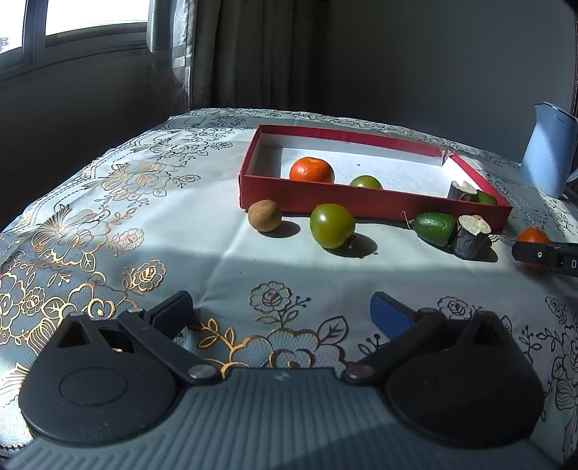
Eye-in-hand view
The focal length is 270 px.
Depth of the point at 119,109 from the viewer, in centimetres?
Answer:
63.2 cm
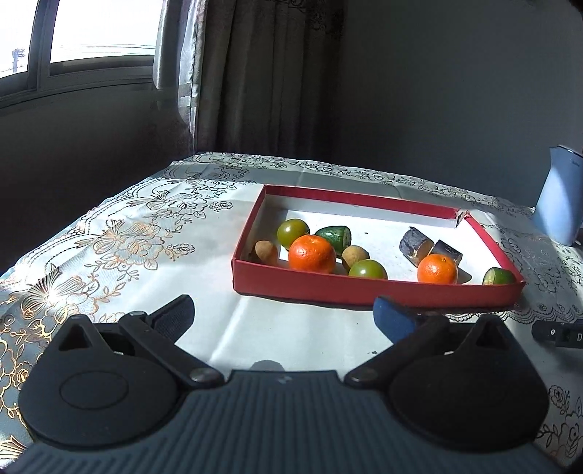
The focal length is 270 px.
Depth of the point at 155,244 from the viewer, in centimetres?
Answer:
27.9 cm
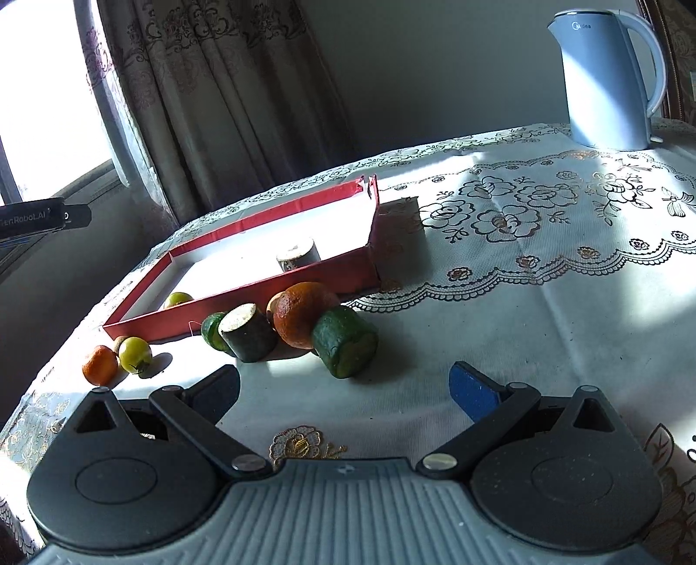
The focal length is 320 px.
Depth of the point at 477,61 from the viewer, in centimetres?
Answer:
89.1 cm
